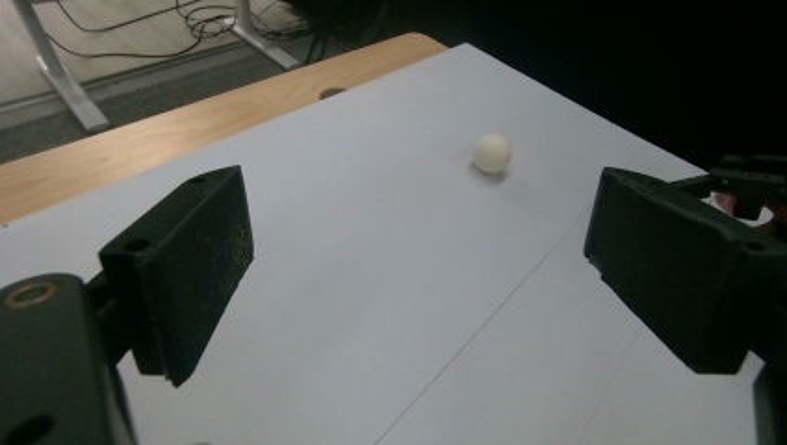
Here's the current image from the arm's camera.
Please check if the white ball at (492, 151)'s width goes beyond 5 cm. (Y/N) N
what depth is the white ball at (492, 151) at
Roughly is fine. 40 cm
